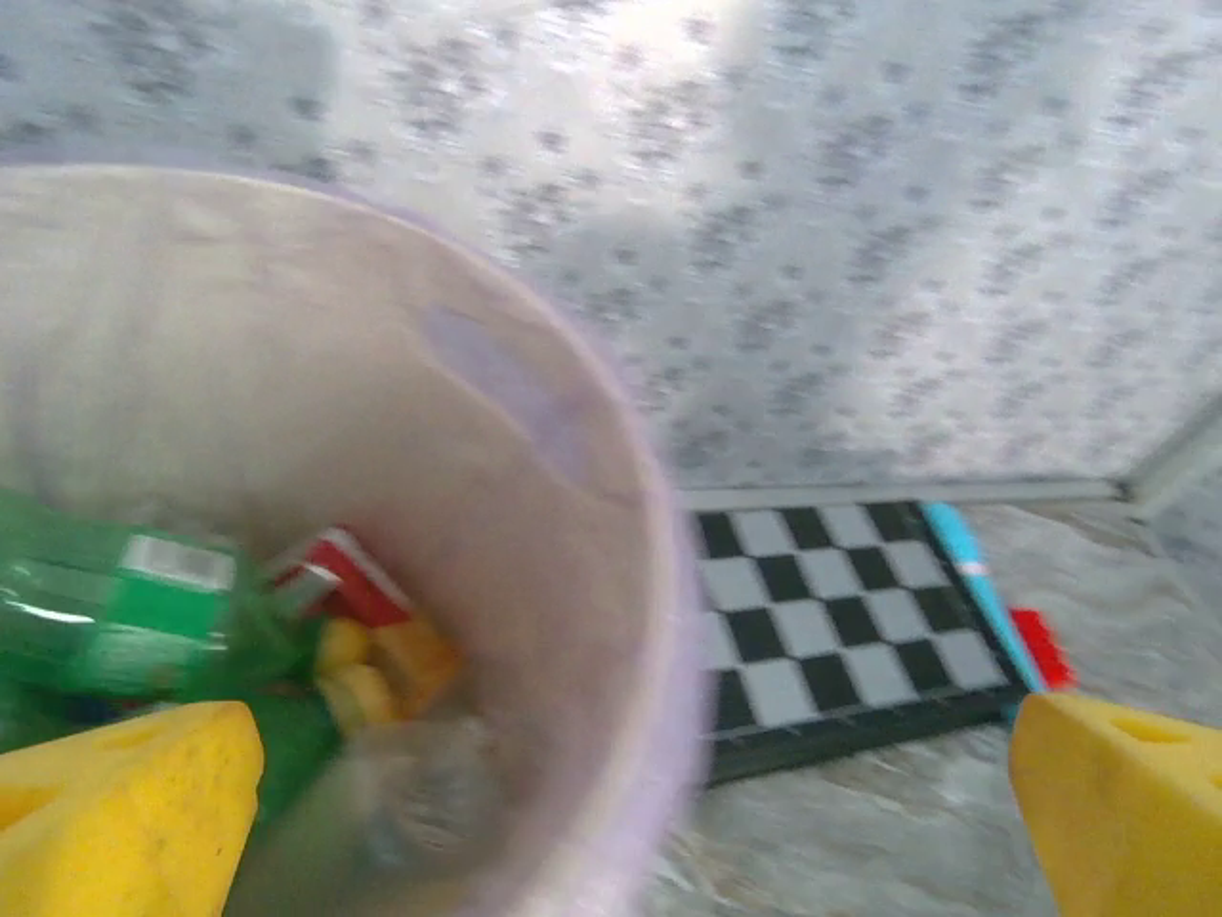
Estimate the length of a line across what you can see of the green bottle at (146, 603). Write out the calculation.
Physical size ≈ 5.7 cm
Endpoints: (123, 696), (164, 533)
Apparent size = sqrt((164 - 123)^2 + (696 - 533)^2) = 168 px
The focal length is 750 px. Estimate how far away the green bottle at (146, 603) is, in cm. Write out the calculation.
Distance from the camera = focal length * physical size / apparent size = 750 * 5.7 / 168 = 25.4 cm
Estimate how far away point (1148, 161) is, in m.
0.483
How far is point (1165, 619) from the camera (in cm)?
67.3
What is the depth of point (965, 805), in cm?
50.2
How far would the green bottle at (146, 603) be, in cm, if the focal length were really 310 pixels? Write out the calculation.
Distance from the camera = focal length * physical size / apparent size = 310 * 5.7 / 168 = 10.5 cm
